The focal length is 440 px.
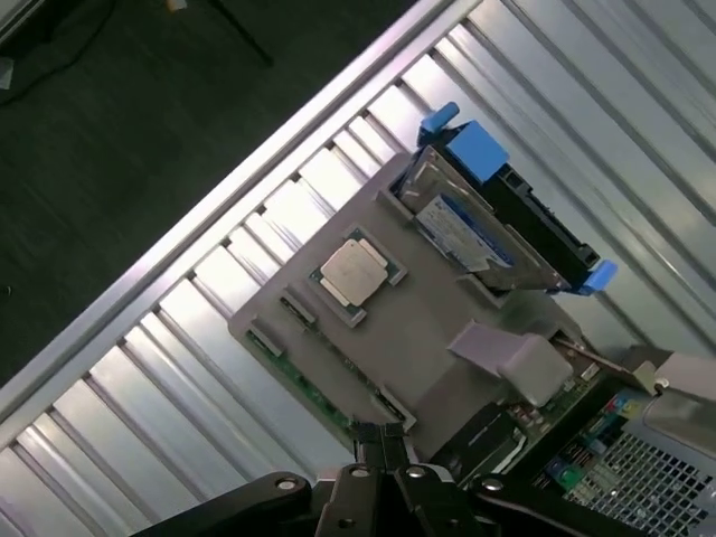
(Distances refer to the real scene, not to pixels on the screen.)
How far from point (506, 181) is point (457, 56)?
0.702ft

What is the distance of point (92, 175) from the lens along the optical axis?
1197 mm

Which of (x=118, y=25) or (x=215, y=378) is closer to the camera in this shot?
(x=215, y=378)

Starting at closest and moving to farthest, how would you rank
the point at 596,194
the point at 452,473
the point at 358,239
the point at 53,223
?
the point at 452,473, the point at 358,239, the point at 596,194, the point at 53,223

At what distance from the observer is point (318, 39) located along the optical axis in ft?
4.057

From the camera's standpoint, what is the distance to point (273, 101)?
4.004 feet

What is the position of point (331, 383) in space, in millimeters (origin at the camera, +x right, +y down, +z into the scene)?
(-20, 88, 355)

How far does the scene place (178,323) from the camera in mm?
363

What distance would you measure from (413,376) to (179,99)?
1.162m

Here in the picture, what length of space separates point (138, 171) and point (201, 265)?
3.266ft

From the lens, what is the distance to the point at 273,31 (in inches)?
48.63

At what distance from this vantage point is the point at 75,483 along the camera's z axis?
14.01 inches

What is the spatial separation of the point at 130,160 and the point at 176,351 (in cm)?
103.4

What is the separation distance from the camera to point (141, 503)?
14.01 inches

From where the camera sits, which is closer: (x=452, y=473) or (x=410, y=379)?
(x=452, y=473)

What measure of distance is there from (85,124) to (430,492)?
1426mm

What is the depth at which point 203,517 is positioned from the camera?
86 mm

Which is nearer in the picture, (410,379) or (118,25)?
(410,379)

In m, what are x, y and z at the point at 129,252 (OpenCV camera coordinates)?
(-0.616, -0.058, 1.185)

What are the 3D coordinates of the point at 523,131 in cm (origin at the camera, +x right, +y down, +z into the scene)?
(14.3, -12.2, 37.7)

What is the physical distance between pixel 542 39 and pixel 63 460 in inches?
21.17

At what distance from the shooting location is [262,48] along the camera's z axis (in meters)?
1.217

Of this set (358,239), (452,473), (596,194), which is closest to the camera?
(452,473)
